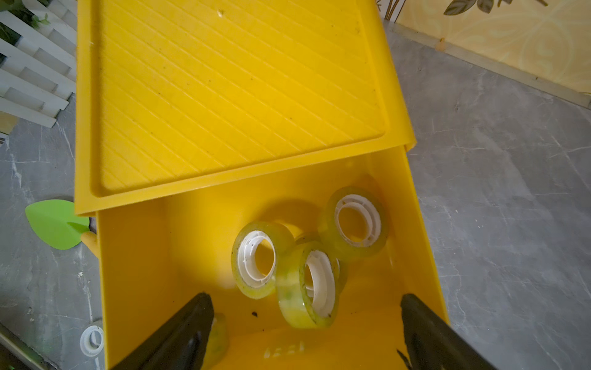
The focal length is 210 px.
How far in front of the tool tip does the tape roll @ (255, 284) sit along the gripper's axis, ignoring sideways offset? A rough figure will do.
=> 3 cm.
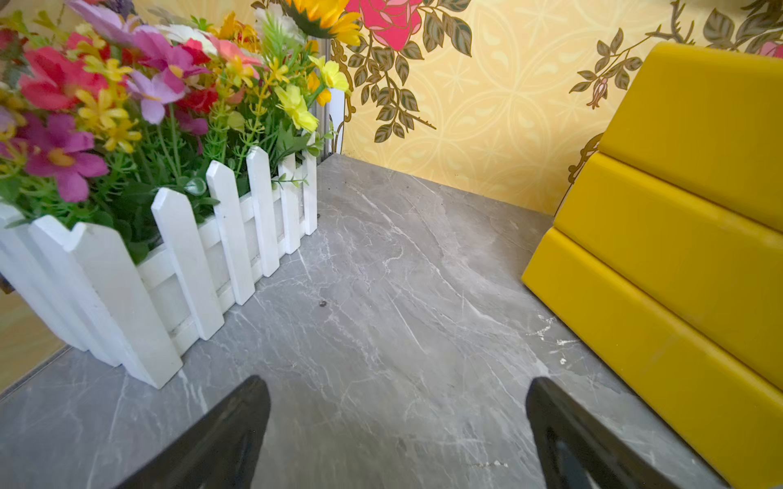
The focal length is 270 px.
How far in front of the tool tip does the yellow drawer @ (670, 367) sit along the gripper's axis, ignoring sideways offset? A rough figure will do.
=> 8 cm.
